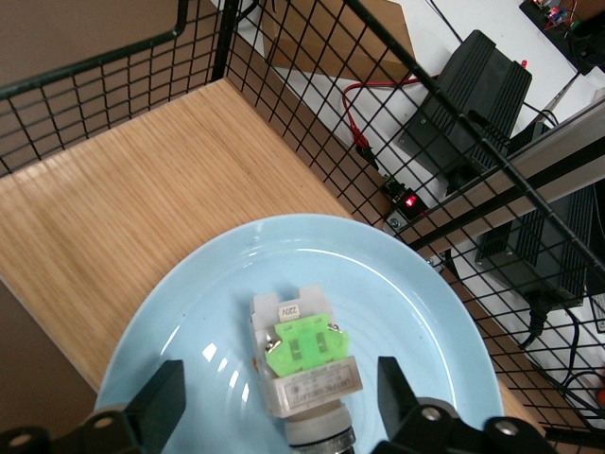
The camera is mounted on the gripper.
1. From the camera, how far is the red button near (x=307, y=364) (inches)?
6
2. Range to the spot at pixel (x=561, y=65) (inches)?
29
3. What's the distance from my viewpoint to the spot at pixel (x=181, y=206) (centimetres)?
19
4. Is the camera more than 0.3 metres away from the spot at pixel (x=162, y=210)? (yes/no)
No.
